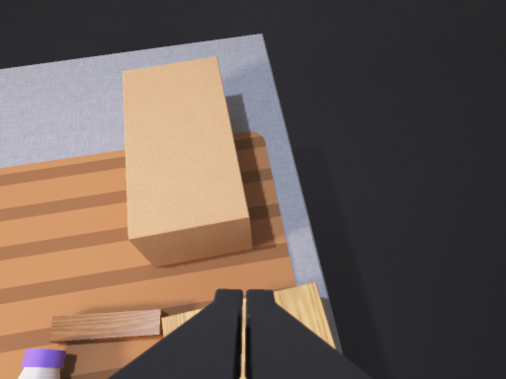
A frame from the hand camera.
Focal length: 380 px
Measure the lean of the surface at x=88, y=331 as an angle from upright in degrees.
90
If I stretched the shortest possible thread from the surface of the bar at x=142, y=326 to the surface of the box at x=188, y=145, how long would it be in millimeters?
43
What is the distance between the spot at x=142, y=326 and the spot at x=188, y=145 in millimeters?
160
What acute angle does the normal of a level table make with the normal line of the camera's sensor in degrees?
28
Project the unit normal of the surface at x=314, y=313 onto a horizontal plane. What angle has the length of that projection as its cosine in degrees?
90
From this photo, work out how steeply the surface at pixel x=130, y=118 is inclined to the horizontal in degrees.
0
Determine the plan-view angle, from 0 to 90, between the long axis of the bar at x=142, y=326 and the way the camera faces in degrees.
90
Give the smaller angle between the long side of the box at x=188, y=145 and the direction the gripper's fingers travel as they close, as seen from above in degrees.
79
